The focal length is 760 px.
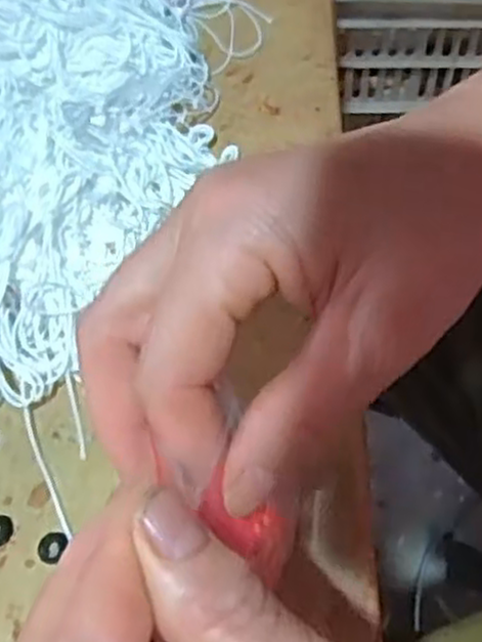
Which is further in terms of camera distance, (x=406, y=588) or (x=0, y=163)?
(x=406, y=588)

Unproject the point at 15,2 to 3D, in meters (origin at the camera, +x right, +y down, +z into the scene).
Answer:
(-0.102, -0.144, 0.337)

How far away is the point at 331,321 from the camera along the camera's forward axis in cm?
18.5

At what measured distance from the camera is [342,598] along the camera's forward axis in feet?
0.87

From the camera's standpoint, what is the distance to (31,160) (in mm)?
310

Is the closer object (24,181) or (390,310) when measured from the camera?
(390,310)

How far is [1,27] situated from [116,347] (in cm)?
20.5

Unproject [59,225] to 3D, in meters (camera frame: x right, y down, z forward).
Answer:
(-0.071, -0.038, 0.307)

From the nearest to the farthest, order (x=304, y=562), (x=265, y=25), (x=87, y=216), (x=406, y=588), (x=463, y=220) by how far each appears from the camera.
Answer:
(x=463, y=220)
(x=304, y=562)
(x=87, y=216)
(x=265, y=25)
(x=406, y=588)

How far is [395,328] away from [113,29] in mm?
230

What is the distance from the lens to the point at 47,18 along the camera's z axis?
33.8 centimetres

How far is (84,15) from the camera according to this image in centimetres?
34.2

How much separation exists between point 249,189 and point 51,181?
15.4 cm

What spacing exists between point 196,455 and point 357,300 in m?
0.06

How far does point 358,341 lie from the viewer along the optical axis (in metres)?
0.18

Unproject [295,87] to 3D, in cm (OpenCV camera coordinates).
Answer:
(2.6, -11.1, 35.2)

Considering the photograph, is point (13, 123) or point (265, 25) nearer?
point (13, 123)

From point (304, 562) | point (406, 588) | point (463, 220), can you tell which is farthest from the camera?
point (406, 588)

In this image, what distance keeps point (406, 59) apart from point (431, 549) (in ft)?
2.19

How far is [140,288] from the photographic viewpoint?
8.02 inches

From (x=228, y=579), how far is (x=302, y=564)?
0.11 metres

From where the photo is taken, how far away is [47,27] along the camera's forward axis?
13.31 inches

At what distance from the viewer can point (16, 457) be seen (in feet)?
1.00
